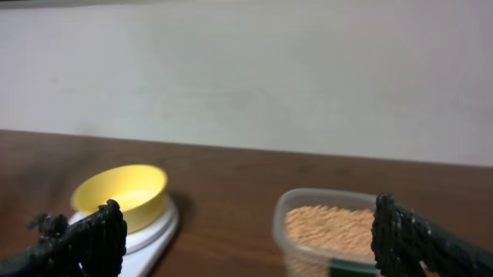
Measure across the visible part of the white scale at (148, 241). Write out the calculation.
True size: about 4.1 cm
Edge pixels: (137, 231), (163, 249)
Size in the image = sqrt((163 - 137)^2 + (249 - 231)^2) = 32 px
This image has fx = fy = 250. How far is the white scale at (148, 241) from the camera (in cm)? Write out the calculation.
Distance = focal length * true size / size in the image = 250 * 4.1 / 32 = 32.0 cm
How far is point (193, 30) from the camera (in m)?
0.56
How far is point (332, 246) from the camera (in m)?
0.28
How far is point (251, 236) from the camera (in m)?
0.37
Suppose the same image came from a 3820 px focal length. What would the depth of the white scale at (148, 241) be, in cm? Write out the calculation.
Distance = focal length * true size / size in the image = 3820 * 4.1 / 32 = 489.4 cm
